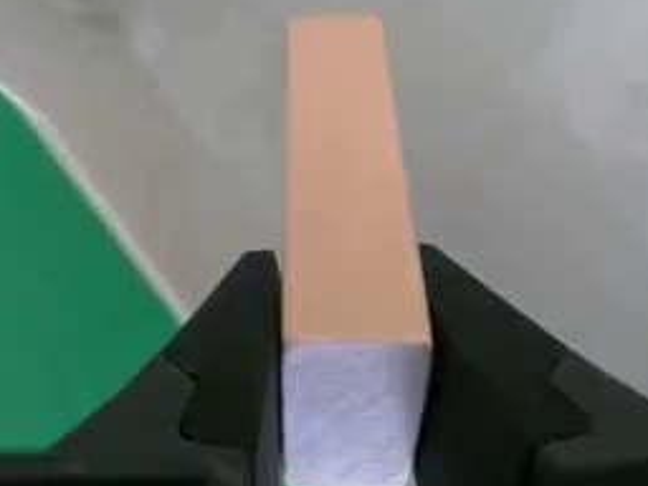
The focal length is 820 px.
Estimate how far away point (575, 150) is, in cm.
16.8
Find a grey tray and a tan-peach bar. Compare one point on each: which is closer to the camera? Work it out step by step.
Grey tray: at (646, 64), depth ~ 16.4 cm
Tan-peach bar: at (345, 178), depth ~ 9.9 cm
Compare the depths: 9.9 < 16.4
Closer: tan-peach bar
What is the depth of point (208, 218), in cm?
19.0
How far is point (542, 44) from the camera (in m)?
0.17
